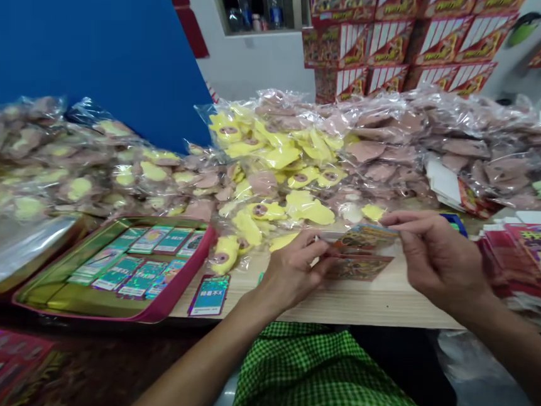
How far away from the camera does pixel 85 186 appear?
58.5cm

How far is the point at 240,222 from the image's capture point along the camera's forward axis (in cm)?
44.6

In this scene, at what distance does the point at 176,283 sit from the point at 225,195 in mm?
289

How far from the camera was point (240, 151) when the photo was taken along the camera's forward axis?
0.494 m

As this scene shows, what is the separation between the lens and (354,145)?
18.68 inches

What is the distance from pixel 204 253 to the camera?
1.457 ft

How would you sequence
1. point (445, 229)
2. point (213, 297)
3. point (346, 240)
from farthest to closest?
point (213, 297) > point (346, 240) > point (445, 229)

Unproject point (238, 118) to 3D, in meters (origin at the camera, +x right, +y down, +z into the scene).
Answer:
(-0.070, -0.268, 0.502)

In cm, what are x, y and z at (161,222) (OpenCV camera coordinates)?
(-28.2, 7.0, 58.7)

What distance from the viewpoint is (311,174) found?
51.1cm

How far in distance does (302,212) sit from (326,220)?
0.067 m

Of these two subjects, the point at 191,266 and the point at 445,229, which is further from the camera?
the point at 191,266

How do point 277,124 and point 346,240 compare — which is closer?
point 346,240

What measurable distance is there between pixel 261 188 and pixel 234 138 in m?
0.166

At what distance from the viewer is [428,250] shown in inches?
6.43

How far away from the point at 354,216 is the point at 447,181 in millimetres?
250

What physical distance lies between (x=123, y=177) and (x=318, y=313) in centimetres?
65.8

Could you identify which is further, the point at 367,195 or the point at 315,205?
the point at 367,195

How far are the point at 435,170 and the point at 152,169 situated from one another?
719 mm

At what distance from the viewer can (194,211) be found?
566 millimetres

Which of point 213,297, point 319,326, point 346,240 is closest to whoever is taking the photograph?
point 346,240

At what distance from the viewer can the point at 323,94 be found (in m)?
0.940

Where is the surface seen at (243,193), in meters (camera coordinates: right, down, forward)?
(-0.062, -0.031, 0.517)
